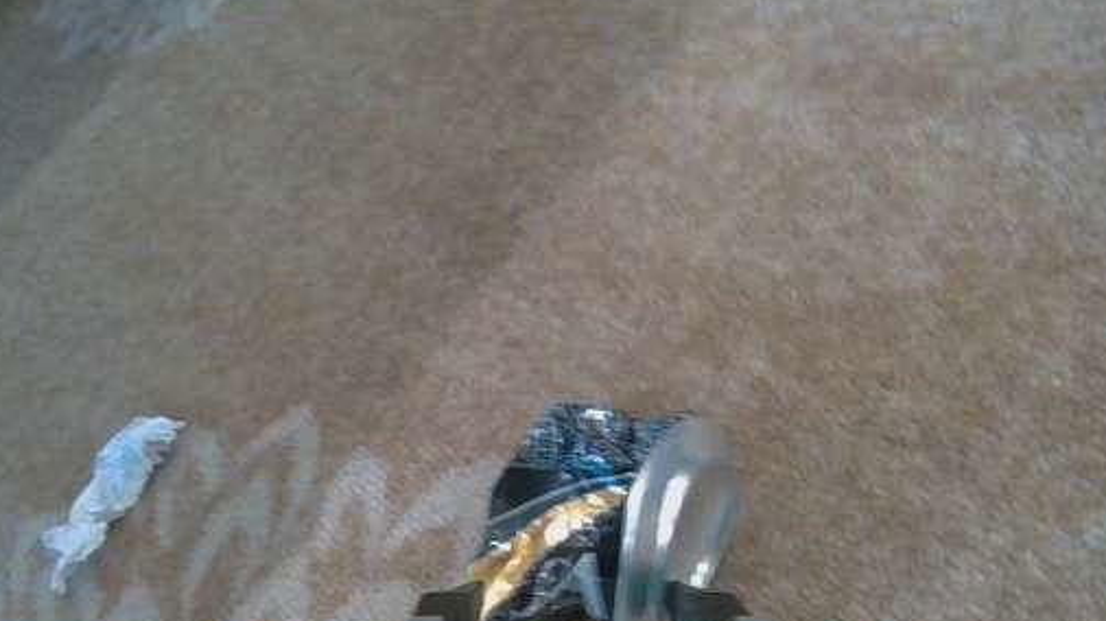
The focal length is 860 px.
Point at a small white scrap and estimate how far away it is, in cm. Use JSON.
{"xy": [114, 495], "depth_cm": 37.1}
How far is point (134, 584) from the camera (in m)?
0.35
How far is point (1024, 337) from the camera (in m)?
0.24
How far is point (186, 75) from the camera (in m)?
0.55
